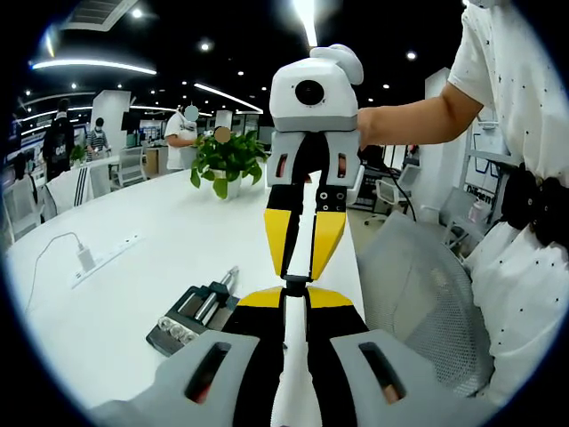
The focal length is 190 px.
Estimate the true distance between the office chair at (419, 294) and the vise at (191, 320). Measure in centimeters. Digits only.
35.4
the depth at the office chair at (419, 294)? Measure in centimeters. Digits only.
23.8
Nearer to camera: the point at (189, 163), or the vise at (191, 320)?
vise at (191, 320)
